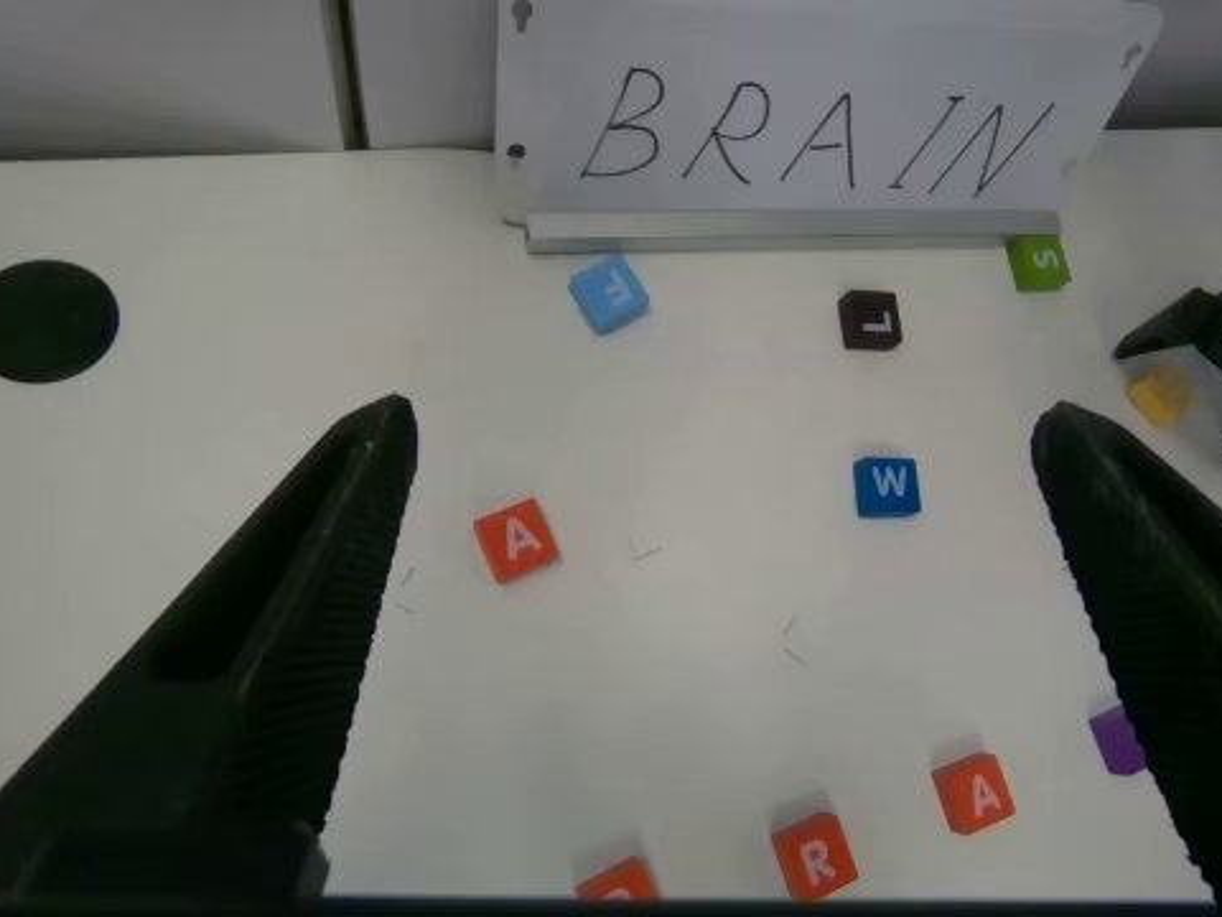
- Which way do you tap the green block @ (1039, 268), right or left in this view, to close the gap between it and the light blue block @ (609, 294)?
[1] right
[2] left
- [2] left
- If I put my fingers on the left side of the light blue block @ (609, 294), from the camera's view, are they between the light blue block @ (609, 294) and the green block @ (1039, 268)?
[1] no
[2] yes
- [1] no
